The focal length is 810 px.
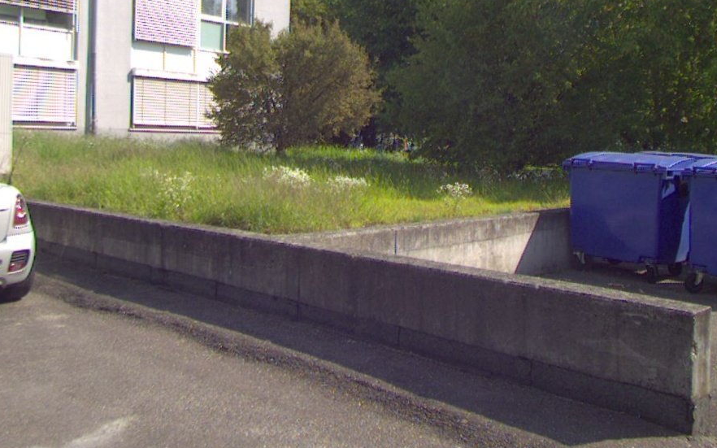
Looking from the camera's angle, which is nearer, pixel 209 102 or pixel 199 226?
pixel 199 226

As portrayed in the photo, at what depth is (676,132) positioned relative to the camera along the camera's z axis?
1399 cm

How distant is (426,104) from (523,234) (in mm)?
7015

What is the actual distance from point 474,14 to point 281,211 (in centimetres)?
848

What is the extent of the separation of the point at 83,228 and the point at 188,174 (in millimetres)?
1682

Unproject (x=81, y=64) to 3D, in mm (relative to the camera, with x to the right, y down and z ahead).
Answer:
(-6449, -3548, 18189)

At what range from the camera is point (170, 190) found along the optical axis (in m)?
7.95

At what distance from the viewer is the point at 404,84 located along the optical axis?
14804 mm

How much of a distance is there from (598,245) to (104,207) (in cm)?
540

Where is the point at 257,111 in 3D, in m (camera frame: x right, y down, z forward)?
(-2.22, -2.36, 17.37)

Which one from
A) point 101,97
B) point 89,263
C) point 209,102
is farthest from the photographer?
point 209,102

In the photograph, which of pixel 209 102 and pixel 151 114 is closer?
pixel 151 114

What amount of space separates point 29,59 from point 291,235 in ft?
43.1

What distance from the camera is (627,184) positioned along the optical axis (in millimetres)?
8957

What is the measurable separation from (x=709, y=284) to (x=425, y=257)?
3.32m

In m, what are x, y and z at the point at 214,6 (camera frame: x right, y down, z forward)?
(-3.99, -5.77, 21.69)

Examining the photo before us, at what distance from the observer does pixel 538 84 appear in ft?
47.0

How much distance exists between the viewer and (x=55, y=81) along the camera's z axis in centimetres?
1758

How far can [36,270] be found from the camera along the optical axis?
21.6 ft

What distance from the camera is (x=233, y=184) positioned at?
28.1 feet

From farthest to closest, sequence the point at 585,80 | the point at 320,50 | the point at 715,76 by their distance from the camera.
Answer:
the point at 320,50 → the point at 585,80 → the point at 715,76

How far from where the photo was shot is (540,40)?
13684 mm

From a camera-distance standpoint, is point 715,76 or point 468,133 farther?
point 468,133
